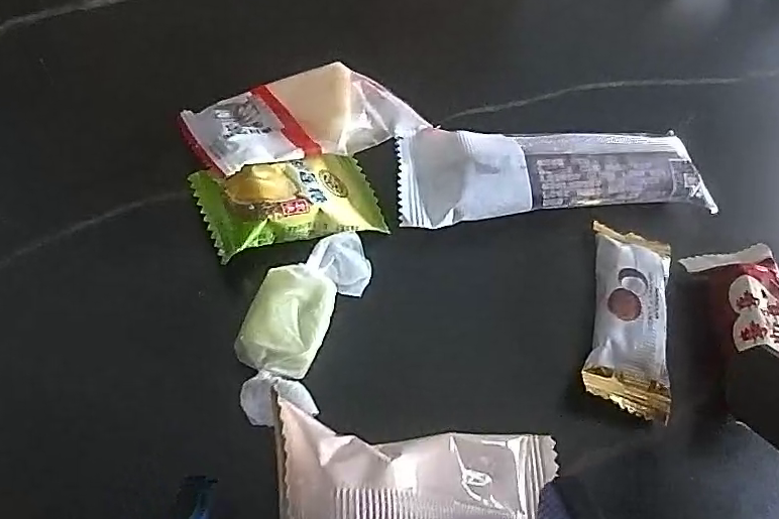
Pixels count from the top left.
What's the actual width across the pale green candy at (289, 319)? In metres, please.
about 0.018 m
